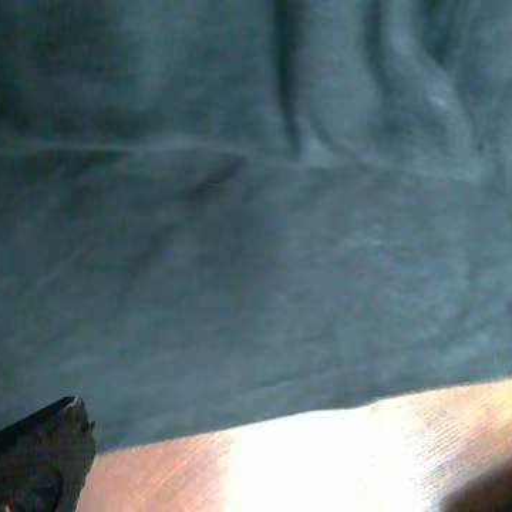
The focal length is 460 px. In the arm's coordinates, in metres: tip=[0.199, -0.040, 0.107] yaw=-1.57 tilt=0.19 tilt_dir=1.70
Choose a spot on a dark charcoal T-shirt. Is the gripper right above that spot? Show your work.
Dark charcoal T-shirt: pixel (216, 218)
Where the gripper would land: (359, 217)
Error right in the picture ~ -0.065 m
Error up in the picture ~ -0.005 m
Picture right, in the arm's axes = (cos(yaw), sin(yaw)) = (cos(-1.57), sin(-1.57)) = (0.001, -1.000)
Picture up, in the arm's axes = (-sin(yaw), cos(yaw)) = (1.000, 0.001)
Move = error right * picture right + error up * picture up = -0.065 * (0.001, -1.000) + (-0.005) * (1.000, 0.001) = (-0.005, 0.065) m
New position = tip + move = (0.199, -0.040) + (-0.005, 0.065) = (0.194, 0.025) m
Distance to move = sqrt((-0.005)**2 + 0.065**2) = 0.065 m
Lined up (within 0.02 m)? 0.065 >= 0.02, so no
